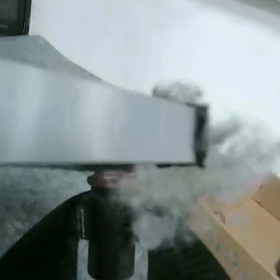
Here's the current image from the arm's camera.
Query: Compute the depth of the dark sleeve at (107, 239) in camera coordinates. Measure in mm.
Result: 113
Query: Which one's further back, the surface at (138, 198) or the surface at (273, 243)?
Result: surface at (273, 243)
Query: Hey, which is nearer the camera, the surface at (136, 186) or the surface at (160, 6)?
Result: surface at (136, 186)
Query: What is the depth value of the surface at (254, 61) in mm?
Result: 454
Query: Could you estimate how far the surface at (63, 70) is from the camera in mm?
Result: 629
